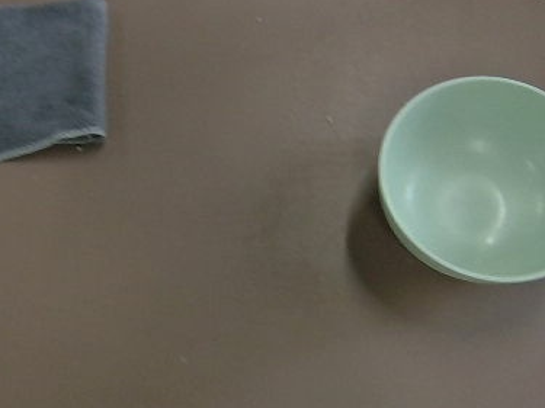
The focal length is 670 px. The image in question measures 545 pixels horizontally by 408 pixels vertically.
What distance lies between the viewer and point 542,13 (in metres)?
0.53

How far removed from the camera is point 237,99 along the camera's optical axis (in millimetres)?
492

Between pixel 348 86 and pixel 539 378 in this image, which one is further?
pixel 348 86

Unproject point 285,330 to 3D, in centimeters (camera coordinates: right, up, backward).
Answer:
(0.8, -8.1, -43.2)

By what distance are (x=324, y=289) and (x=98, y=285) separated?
149mm

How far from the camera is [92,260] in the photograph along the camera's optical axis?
0.44 m

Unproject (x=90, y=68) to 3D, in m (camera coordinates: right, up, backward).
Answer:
(-0.132, 0.099, -0.481)

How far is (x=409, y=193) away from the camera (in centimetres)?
45.0

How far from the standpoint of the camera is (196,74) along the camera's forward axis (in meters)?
0.50

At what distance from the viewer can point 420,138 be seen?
0.45 metres

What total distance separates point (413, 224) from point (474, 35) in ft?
0.55

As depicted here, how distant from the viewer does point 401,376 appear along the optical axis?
1.397ft

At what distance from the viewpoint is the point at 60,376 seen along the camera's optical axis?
0.41 meters

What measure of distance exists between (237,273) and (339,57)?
0.599ft

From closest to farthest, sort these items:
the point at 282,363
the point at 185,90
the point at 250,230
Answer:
1. the point at 282,363
2. the point at 250,230
3. the point at 185,90

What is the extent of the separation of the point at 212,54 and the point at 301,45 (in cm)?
6.7

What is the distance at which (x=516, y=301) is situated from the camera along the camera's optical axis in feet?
1.47

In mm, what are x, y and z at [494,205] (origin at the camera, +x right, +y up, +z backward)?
(144, -1, -457)

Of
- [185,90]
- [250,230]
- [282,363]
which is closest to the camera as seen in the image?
[282,363]

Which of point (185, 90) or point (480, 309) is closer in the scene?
point (480, 309)

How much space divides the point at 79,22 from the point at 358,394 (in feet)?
1.08

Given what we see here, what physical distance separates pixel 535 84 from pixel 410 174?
13.0cm

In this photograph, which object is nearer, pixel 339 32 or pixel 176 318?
pixel 176 318
